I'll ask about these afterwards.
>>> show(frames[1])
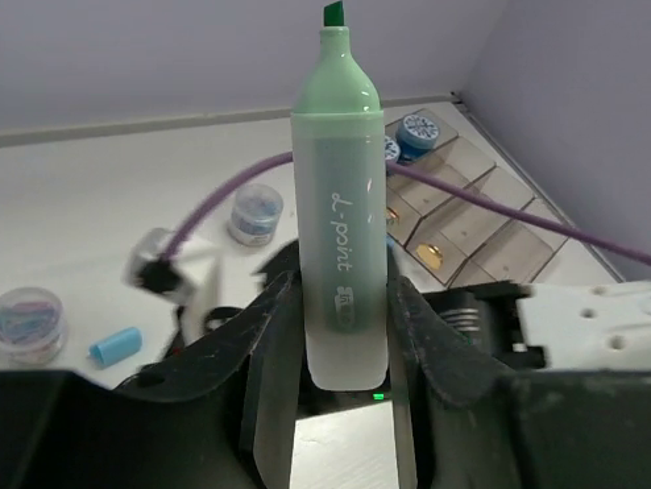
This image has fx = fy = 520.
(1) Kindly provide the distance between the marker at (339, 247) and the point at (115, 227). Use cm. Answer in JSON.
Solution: {"value_cm": 52.9}
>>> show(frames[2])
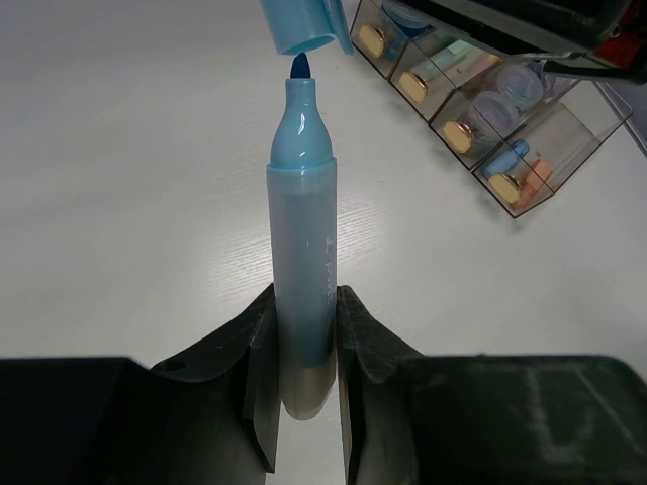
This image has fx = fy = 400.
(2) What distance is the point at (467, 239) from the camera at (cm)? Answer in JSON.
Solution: {"value_cm": 44.6}
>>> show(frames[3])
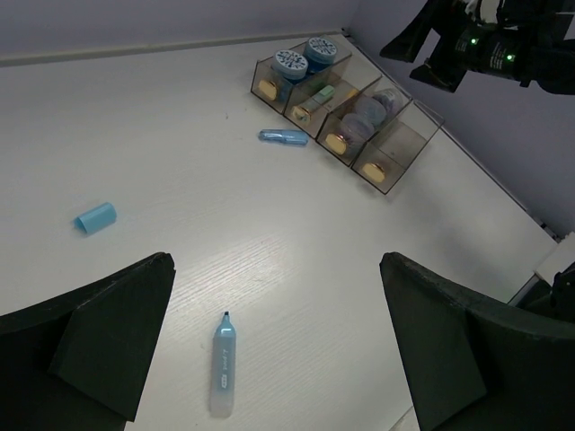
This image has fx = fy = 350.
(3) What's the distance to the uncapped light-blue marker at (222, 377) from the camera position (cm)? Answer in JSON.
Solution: {"value_cm": 35.8}
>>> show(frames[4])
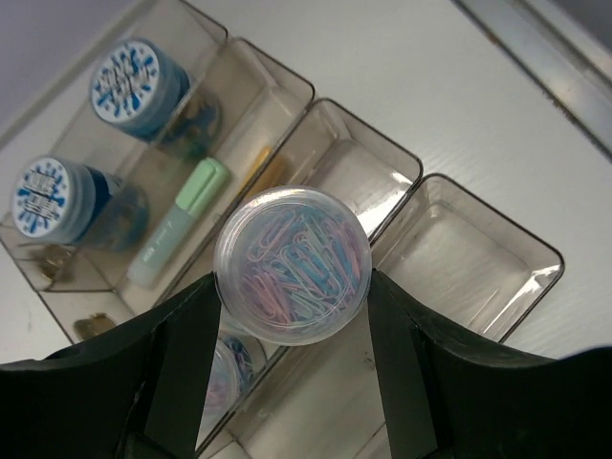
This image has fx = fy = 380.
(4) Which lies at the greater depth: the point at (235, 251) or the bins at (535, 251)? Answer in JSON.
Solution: {"value": "bins at (535, 251)"}
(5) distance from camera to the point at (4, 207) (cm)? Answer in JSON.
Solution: {"value_cm": 38.8}
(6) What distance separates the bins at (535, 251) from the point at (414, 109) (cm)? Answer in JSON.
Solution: {"value_cm": 12.9}
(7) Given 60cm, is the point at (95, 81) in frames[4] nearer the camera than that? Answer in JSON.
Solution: {"value": true}
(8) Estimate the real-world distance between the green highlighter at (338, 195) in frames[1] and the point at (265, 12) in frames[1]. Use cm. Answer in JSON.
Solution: {"value_cm": 65.9}
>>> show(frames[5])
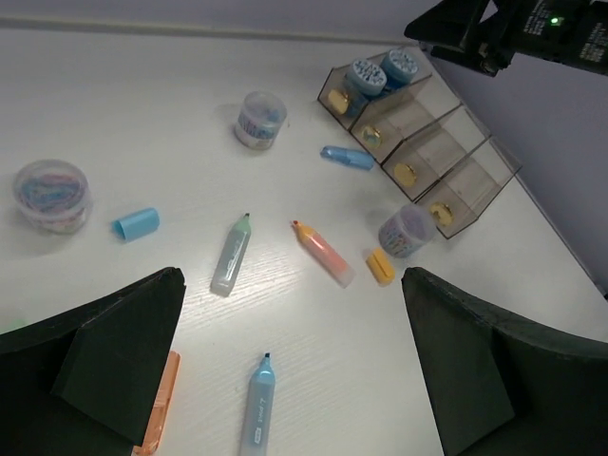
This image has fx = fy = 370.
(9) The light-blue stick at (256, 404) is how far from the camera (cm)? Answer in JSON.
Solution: {"value_cm": 34.5}
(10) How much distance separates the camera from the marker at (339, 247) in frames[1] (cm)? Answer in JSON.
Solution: {"value_cm": 13.5}
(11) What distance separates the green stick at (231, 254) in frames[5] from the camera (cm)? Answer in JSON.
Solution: {"value_cm": 41.0}
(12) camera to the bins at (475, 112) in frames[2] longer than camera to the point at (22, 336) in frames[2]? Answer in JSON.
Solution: {"value": true}
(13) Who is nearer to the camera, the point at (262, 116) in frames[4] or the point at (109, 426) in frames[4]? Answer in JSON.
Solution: {"value": "point at (109, 426) in frames[4]"}
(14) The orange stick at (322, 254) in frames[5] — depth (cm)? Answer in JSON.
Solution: {"value_cm": 45.8}
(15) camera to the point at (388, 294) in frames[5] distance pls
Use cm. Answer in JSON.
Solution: {"value_cm": 48.0}
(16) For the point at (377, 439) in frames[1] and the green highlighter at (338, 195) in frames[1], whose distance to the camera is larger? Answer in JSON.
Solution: {"value": "point at (377, 439) in frames[1]"}
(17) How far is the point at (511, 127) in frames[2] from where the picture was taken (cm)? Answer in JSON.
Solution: {"value_cm": 45.0}
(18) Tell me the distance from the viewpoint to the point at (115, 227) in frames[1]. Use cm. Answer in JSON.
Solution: {"value_cm": 60.5}
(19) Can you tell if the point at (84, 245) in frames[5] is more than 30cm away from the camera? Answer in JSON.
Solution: {"value": true}
